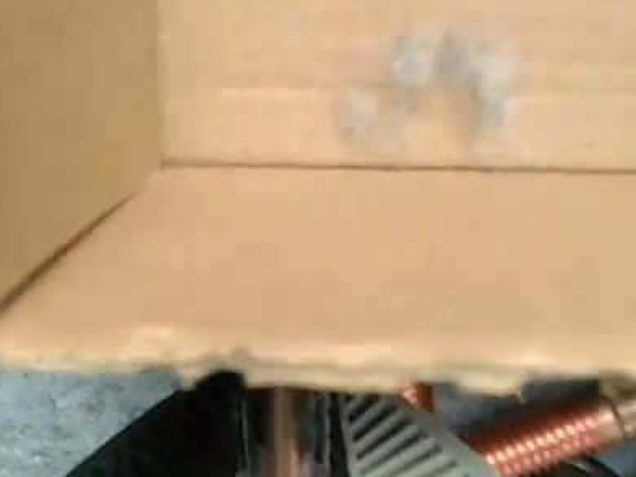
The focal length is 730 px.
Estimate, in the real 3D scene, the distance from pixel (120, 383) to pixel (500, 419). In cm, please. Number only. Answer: 6.1
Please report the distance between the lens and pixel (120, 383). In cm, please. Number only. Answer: 11.7
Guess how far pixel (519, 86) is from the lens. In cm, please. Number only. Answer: 9.8
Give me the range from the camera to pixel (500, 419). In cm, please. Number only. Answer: 11.5
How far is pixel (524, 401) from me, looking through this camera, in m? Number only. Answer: 0.118
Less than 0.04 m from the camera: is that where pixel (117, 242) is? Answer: no
